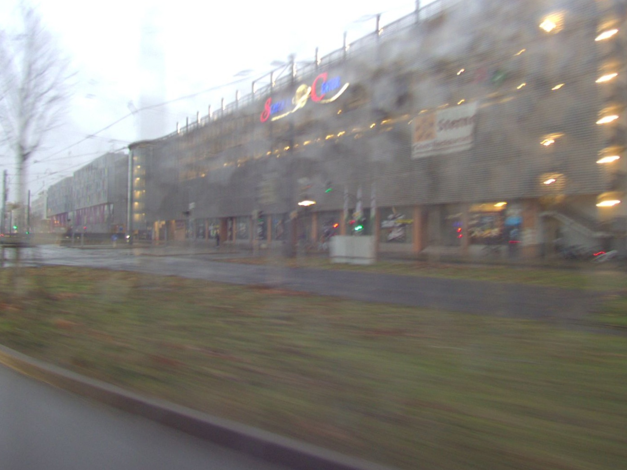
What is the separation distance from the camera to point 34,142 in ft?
26.6

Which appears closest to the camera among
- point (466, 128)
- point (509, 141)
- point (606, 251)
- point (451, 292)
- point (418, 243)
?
point (451, 292)

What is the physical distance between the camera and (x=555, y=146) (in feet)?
114

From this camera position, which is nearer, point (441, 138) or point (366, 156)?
point (441, 138)

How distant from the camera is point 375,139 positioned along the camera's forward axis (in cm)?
4938

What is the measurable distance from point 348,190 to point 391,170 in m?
6.67

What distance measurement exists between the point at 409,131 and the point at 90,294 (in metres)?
39.8

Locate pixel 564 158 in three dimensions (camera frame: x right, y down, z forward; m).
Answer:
(19.40, -5.79, 36.33)

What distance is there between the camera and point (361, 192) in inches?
1984

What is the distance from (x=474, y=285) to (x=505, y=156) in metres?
26.3

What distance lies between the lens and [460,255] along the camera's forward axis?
137 ft

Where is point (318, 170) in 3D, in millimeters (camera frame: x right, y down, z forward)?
(624, -8051, 57292)

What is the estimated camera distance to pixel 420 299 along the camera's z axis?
1126cm

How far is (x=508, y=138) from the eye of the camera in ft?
123

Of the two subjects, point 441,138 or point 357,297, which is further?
point 441,138

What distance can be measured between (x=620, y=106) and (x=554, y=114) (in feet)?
14.1

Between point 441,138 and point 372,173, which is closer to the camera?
point 441,138

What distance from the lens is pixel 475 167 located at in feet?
130

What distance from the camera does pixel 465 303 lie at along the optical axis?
10.8m

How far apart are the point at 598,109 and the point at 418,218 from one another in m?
17.1

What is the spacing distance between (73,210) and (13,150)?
149 ft

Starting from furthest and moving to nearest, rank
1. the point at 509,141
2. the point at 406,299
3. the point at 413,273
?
the point at 509,141, the point at 413,273, the point at 406,299

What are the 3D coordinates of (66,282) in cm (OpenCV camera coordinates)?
(-793, 148, 1386)
